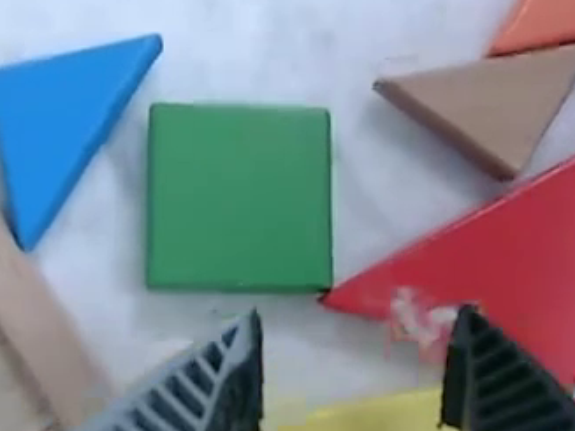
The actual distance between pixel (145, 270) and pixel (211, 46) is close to 4.9 cm.
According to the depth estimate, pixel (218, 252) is 15.3 cm from the camera.
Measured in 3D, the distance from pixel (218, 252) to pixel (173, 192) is 1.5 cm.
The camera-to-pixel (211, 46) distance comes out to 16.8 cm.
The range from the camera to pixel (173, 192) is 15.4 cm.
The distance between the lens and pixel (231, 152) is 15.6 cm.
